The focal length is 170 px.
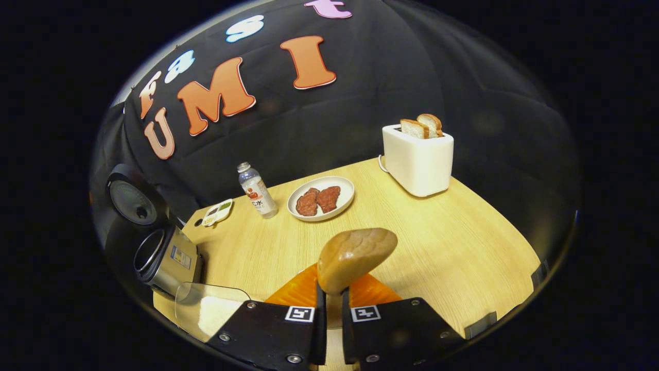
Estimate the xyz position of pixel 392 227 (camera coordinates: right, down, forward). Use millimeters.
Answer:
(130, 94, 326)

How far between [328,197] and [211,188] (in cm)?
63.2

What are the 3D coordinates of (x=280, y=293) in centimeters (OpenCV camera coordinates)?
(-3.4, 7.9, 8.5)

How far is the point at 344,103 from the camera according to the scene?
53.7 centimetres

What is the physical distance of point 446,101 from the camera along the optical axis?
1.600 ft

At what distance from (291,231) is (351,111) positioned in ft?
1.678

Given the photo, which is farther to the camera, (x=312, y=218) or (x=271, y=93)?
(x=271, y=93)

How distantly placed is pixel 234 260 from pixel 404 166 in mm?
516

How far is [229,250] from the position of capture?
37.6 centimetres

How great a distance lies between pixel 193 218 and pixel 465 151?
4.498ft

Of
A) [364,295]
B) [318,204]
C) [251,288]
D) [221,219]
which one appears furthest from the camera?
[221,219]

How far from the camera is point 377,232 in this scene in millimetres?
85

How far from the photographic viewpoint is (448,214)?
298mm

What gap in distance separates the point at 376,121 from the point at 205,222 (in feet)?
2.747

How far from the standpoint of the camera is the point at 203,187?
0.658 meters

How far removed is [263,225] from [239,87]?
1.906 feet

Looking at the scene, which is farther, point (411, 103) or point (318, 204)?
point (411, 103)

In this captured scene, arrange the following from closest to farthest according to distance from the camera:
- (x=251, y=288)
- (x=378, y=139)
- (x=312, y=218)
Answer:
(x=251, y=288) < (x=312, y=218) < (x=378, y=139)

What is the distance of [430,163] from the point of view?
30.5 centimetres

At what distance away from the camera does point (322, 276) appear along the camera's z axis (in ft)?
0.289

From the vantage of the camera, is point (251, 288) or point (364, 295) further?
point (251, 288)

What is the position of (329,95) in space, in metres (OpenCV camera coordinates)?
(-0.009, -0.387, 0.514)

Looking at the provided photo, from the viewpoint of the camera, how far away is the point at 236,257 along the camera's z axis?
0.348 meters
